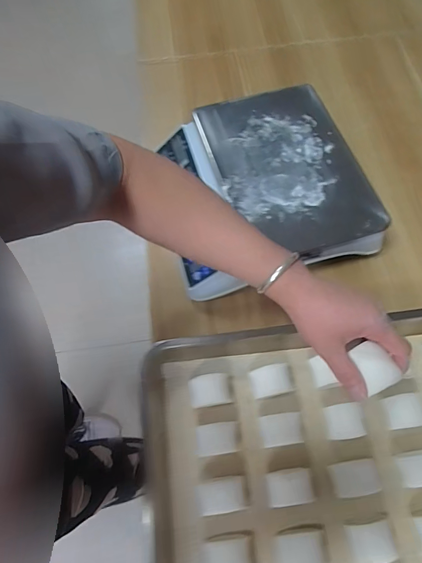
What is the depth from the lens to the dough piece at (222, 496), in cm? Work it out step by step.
Opposite edges: (199, 496), (245, 496)
Physical span parallel to the image plane ≈ 5.8 cm
Span in the image = 245 - 199 = 46 px
Focal length ≈ 370 px
Distance from the camera = focal length * physical span / span in the image = 370 * 5.8 / 46 = 46.7 cm
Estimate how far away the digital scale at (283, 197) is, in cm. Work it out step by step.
Opposite edges: (182, 269), (387, 212)
Physical span parallel to the image plane ≈ 36.7 cm
Span in the image = sqrt((387 - 182)^2 + (269 - 212)^2) = 213 px
Distance from the camera = focal length * physical span / span in the image = 370 * 36.7 / 213 = 63.8 cm
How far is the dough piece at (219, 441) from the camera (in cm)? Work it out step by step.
Opposite edges: (196, 439), (237, 439)
Physical span parallel to the image plane ≈ 5.5 cm
Span in the image = 237 - 196 = 41 px
Distance from the camera = focal length * physical span / span in the image = 370 * 5.5 / 41 = 49.6 cm
